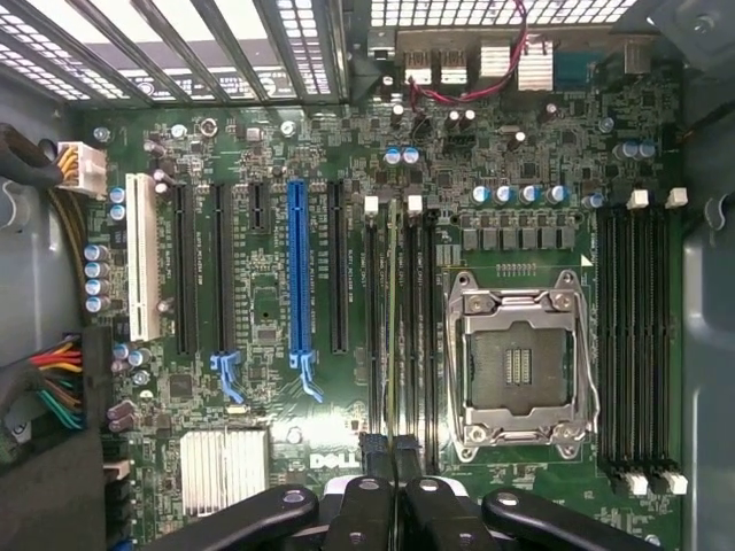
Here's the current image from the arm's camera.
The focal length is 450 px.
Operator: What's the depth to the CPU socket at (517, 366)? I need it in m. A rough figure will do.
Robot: 0.24m
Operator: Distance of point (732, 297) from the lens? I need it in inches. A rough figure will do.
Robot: 9in
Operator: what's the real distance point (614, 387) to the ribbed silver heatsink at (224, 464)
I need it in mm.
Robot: 214mm
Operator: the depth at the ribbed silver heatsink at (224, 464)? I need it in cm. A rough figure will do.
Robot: 24cm
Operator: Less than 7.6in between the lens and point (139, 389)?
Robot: nope
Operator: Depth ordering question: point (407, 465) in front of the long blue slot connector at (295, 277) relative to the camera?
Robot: yep
